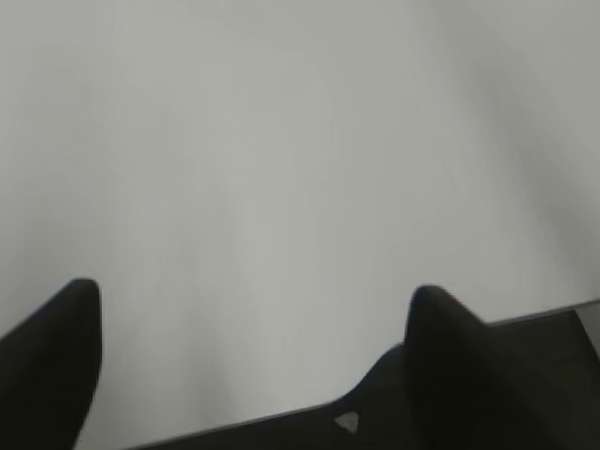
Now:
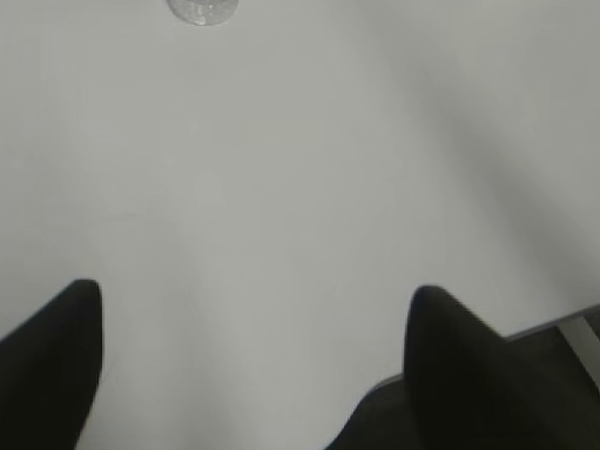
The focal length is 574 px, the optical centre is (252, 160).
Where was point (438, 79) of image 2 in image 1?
[491, 57]
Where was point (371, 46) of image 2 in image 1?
[427, 16]
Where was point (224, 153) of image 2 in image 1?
[272, 111]
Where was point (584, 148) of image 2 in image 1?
out of view
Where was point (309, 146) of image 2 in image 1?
[354, 113]
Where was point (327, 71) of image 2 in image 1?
[380, 37]
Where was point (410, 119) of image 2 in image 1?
[457, 95]
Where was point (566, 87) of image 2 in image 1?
out of view
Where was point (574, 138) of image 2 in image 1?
out of view
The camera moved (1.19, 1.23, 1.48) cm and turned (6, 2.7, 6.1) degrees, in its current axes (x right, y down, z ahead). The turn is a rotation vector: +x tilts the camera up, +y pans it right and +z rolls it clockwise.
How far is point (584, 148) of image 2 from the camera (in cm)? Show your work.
Same point in image 1: out of view, so can't triangulate
Depth ≈ 39.7 cm
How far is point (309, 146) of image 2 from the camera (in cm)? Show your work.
Same point in image 1: (354, 113)
Lens distortion: small
Without the rotation = (354, 113) rotated by (-6, -2.7, -6.1) degrees = (324, 164)
Disparity in y = 164 - 146 = 18 px
Pixels from centre = 164 - 160 = 4 px
Depth = (focal length × move down - pixels from centre × move ahead) / disparity = (574 × 1.23 - 4 × 1.48) / 18 = (706.02 - 5.92) / 18 = 700.1 / 18 = 38.9 cm
